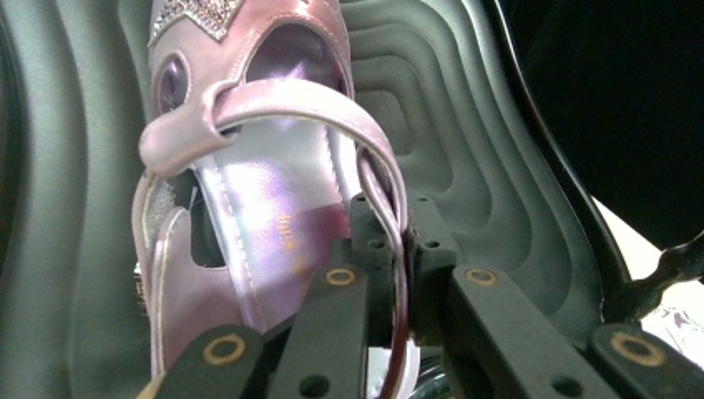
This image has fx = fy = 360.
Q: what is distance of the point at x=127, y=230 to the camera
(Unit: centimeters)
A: 14.0 centimeters
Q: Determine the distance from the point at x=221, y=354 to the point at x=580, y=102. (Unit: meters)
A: 0.928 meters
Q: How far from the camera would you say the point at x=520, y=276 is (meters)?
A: 0.185 meters
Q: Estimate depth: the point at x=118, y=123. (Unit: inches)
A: 5.8 inches
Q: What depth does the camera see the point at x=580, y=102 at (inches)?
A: 30.9 inches
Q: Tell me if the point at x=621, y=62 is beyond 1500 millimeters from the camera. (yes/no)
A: No
